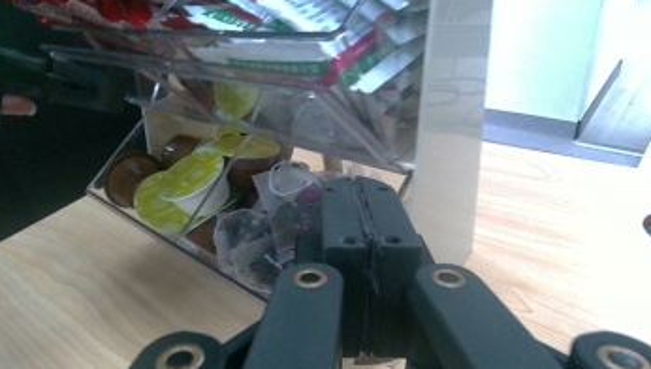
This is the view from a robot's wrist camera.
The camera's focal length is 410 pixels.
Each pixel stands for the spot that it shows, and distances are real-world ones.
The segment joining the point at (215, 49) and the point at (418, 36) has a length of 0.096 metres.
Of the point at (429, 213) and the point at (324, 285), the camera is closer to the point at (324, 285).
When the point at (215, 49) and the point at (326, 66) are compared by camera distance, the farther is the point at (215, 49).
The camera's distance to the point at (418, 36) comes out to 0.188 metres.
The point at (213, 61) has a depth from the camera of 0.205 metres.
The depth of the point at (587, 63) is 1.495 metres.
The distance separating the point at (429, 213) and the point at (326, 66) is roughly 0.110 metres.
